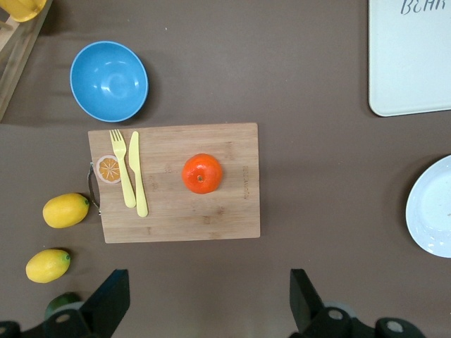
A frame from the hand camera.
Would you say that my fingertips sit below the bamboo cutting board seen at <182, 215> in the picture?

Yes.

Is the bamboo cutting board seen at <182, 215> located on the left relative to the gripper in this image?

Yes

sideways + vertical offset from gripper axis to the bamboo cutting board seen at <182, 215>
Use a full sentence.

In the gripper's own frame, pointing the fingers straight at the bamboo cutting board seen at <182, 215> calls for a shift of 84 mm to the left and 61 mm down.

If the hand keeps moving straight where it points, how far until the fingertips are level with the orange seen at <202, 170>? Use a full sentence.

The remaining forward travel before the fingers are even with the orange seen at <202, 170> is 324 mm.

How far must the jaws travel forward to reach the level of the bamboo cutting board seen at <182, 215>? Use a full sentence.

The forward distance from the fingertips along the gripper's axis to the bamboo cutting board seen at <182, 215> is 393 mm.

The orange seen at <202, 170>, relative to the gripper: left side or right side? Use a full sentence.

Measured against the claw, the orange seen at <202, 170> lies left.

